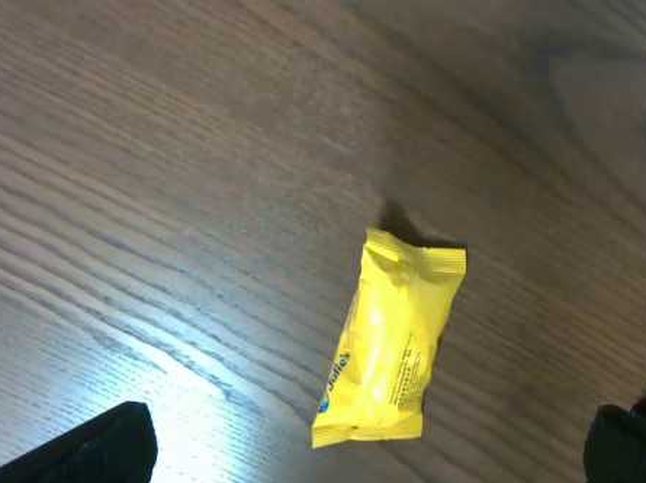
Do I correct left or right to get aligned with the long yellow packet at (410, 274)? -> right
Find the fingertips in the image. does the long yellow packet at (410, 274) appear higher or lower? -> higher
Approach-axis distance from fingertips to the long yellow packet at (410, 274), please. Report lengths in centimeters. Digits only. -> 14.1
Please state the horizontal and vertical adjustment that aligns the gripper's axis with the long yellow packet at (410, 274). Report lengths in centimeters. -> right: 2.2, down: 3.9
